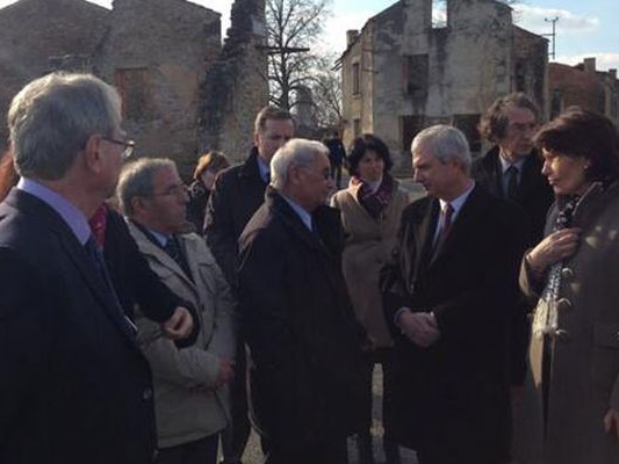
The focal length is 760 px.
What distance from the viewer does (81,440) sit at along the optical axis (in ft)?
7.27

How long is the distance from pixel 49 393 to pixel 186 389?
1591 millimetres

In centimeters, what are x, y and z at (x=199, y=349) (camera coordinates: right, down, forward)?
(-55, 58, 373)

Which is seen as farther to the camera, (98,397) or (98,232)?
(98,232)

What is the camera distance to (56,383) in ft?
7.13

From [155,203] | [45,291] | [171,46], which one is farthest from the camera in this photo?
[171,46]

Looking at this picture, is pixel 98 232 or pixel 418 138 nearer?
pixel 98 232

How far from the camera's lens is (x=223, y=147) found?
19.6 metres

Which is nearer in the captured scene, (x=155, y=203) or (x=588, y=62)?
(x=155, y=203)

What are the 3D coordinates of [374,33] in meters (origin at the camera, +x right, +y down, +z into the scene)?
(3.25, -9.95, 37.88)

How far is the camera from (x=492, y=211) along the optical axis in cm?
407

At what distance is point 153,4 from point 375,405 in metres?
19.7

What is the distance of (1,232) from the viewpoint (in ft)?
6.96

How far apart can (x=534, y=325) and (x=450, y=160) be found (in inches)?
39.2

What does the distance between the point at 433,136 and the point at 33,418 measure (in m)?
2.72

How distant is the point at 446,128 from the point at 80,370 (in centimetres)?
268

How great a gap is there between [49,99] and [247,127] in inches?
676

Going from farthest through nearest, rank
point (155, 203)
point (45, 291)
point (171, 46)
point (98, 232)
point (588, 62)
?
point (588, 62)
point (171, 46)
point (155, 203)
point (98, 232)
point (45, 291)

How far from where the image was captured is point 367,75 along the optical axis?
38.9 m

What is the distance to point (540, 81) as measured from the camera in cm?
3760

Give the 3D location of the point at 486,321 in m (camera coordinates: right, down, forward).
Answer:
(0.93, 0.47, 4.01)

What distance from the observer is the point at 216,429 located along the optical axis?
12.3ft

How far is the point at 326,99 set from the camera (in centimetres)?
4678
